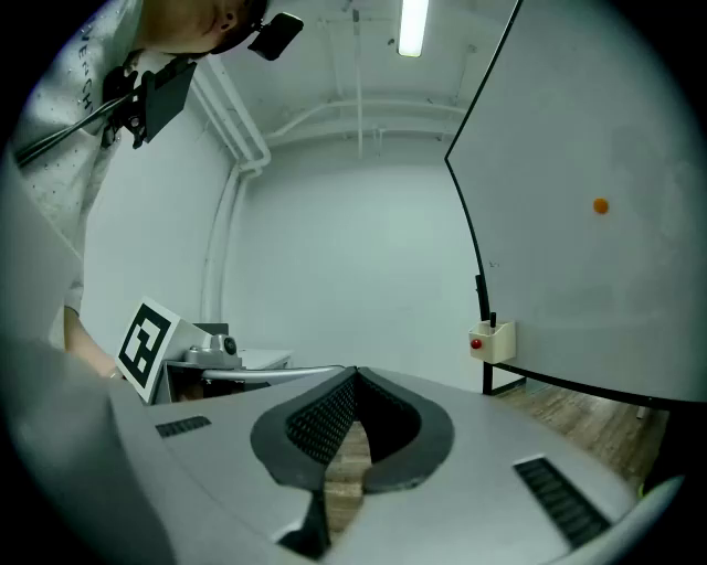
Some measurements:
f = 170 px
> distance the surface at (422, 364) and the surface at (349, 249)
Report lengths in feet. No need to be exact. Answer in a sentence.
Measured point to point, the surface at (422, 364) and the surface at (349, 249) are 5 feet apart.
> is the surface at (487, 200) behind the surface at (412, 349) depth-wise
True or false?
False.
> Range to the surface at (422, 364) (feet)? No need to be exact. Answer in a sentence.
Looking through the camera, the surface at (422, 364) is about 5 feet away.
